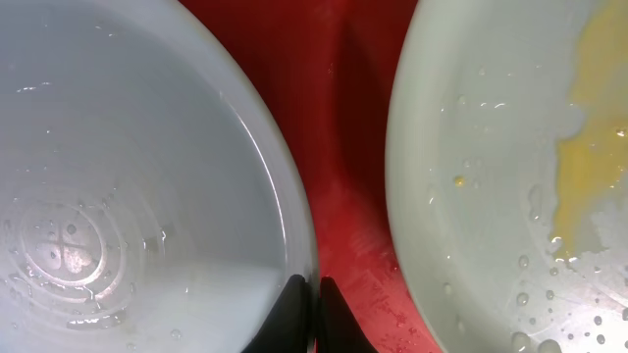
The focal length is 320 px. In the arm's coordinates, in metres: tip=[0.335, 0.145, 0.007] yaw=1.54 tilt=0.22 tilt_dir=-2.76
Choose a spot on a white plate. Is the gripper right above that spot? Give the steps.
White plate: at (158, 241)
Where the gripper would land: (313, 272)
Offset right in the picture ≈ -0.054 m
Offset up in the picture ≈ 0.008 m
Picture right, in the arm's axes = (cos(yaw), sin(yaw)) = (cos(1.54), sin(1.54)) = (0.031, 1.000)
Picture up, in the arm's axes = (-sin(yaw), cos(yaw)) = (-1.000, 0.031)
Move = offset right × picture right + offset up × picture up = -0.054 × (0.031, 1.000) + 0.008 × (-1.000, 0.031) = (-0.010, -0.054) m
Target = tip + move = (0.335, 0.145) + (-0.010, -0.054) = (0.325, 0.091) m
Distance to move = √((-0.010)² + (-0.054)²) = 0.055 m
Lined up (within 0.02 m)? 0.055 ≥ 0.02, so no
